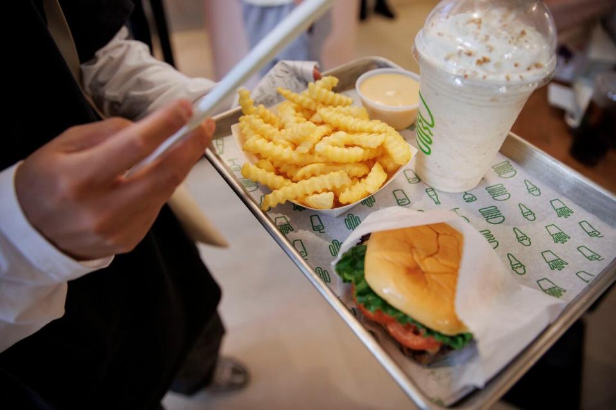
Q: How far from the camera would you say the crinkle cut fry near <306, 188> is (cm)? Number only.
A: 42.5
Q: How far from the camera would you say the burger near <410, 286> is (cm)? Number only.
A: 36.5
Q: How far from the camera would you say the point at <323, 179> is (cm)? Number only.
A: 42.5
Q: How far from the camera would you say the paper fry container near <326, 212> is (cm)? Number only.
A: 45.5
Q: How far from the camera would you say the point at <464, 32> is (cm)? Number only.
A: 38.4
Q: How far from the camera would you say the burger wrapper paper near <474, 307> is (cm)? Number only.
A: 35.6
